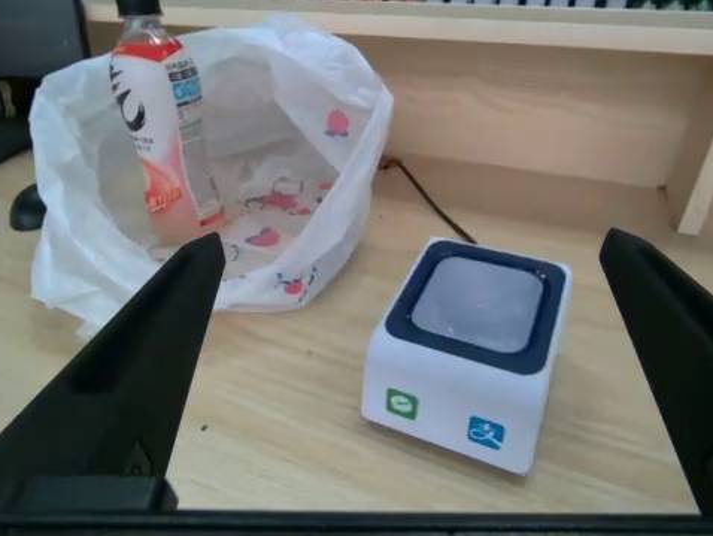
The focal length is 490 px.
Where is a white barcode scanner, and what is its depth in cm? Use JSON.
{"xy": [472, 357], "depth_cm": 25.6}
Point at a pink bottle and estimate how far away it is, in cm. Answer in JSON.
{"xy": [172, 141], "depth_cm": 40.6}
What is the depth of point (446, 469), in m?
0.272
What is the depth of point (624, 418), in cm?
29.8
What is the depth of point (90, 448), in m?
0.067
